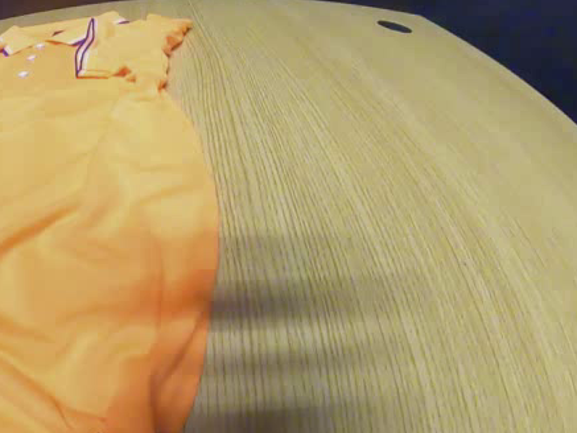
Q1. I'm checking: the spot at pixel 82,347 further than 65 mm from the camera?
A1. Yes.

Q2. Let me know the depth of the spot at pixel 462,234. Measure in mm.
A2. 239 mm.

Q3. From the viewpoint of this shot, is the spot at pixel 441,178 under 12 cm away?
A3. No.

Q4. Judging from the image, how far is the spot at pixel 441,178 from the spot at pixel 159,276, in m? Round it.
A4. 0.20 m.

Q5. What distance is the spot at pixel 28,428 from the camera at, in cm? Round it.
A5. 12 cm.

